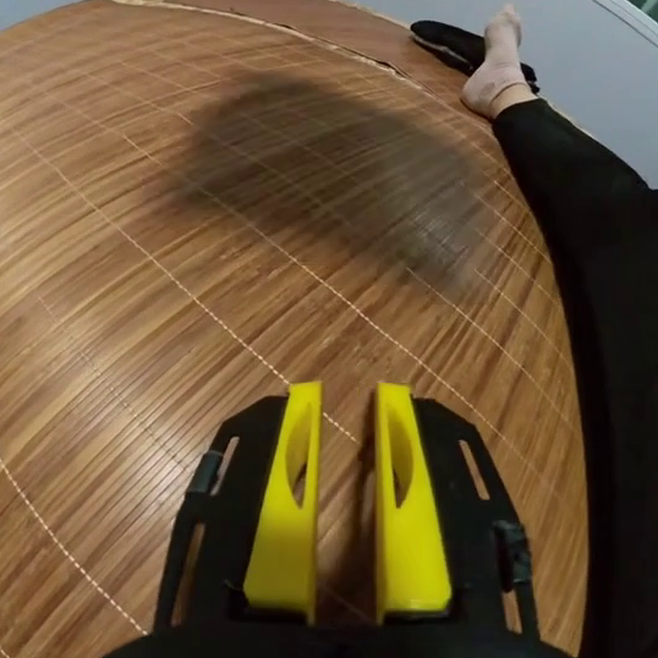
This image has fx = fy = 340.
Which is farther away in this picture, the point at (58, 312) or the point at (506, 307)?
point at (506, 307)
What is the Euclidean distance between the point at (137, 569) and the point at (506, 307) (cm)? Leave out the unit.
33.6
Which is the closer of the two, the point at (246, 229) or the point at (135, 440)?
point at (135, 440)
